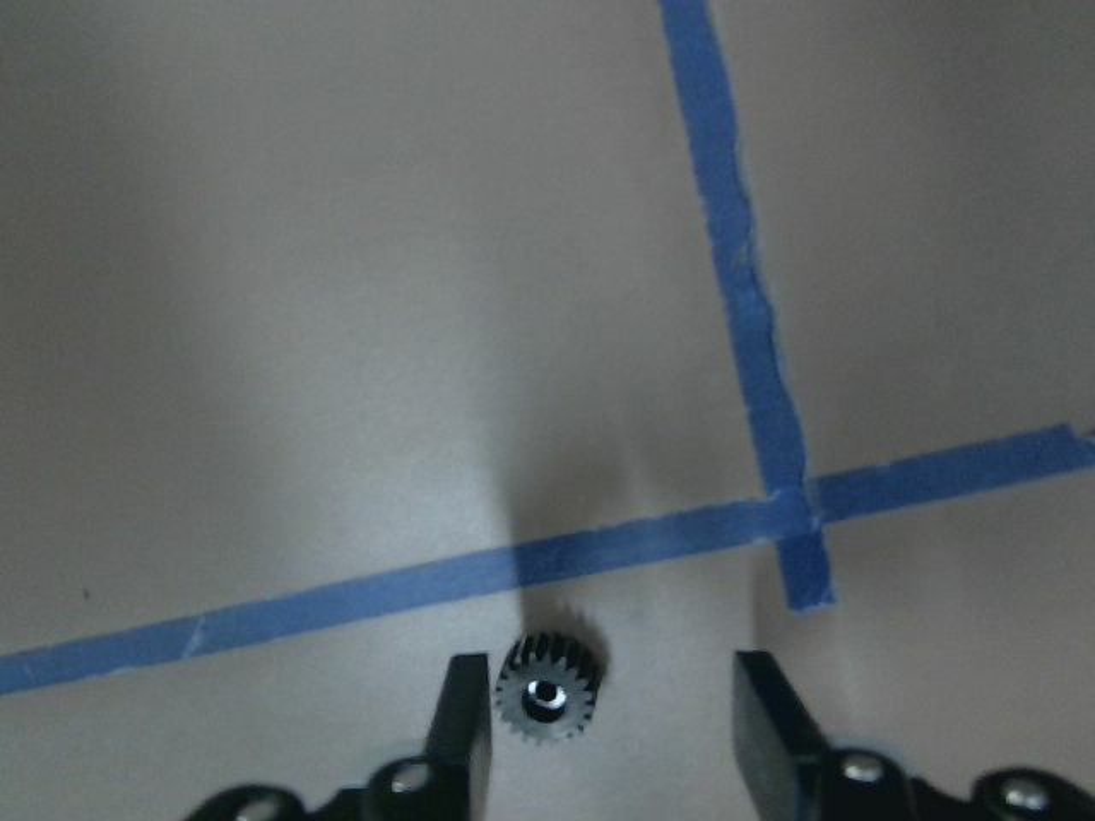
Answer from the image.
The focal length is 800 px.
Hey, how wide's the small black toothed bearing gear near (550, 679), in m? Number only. 0.021
